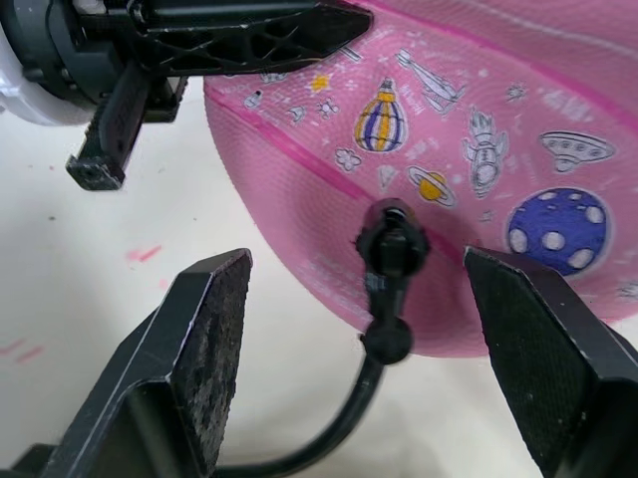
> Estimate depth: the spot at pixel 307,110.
0.134 metres
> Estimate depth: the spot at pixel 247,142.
0.139 metres
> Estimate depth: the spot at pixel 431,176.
0.127 metres
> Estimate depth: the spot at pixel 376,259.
0.097 metres
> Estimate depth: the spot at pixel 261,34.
0.119 metres
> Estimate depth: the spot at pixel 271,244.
0.147 metres
